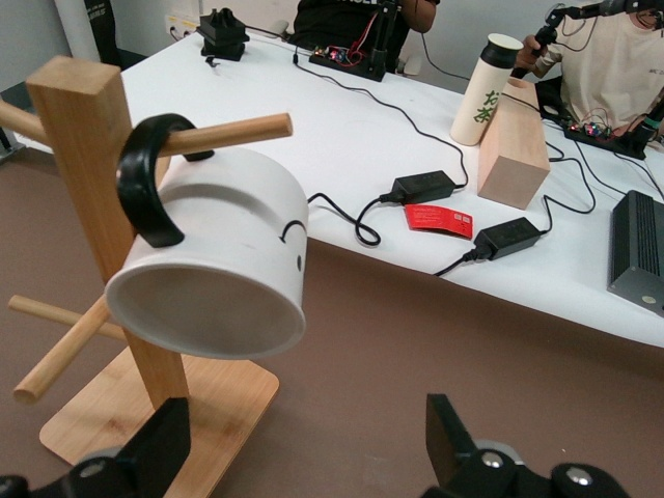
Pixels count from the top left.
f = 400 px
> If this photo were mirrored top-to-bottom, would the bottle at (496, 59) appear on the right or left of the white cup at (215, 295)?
right
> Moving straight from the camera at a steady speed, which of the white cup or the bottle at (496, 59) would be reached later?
the bottle
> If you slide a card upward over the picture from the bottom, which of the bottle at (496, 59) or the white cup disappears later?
the bottle
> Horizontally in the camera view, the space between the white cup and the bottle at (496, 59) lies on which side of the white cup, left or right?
right
